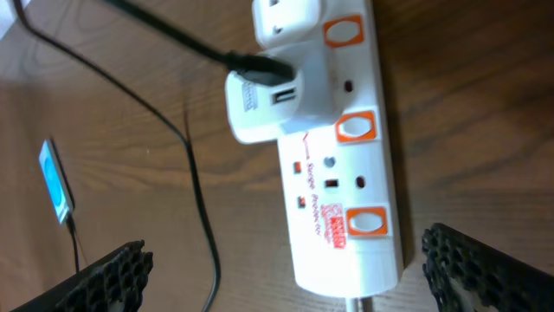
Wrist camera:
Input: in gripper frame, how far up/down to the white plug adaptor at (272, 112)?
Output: Shift 0.03 m up.
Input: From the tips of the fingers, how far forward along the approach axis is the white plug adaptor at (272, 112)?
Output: Estimated 0.07 m.
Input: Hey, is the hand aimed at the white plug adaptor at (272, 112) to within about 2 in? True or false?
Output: true
